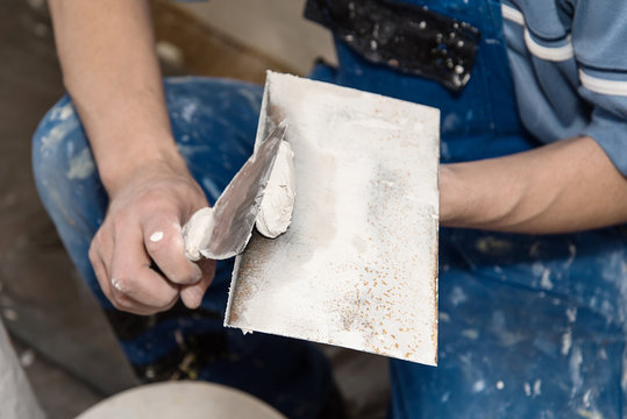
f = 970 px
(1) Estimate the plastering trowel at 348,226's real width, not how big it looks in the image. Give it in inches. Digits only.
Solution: 7.1
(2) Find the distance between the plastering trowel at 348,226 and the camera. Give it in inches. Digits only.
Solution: 37.9
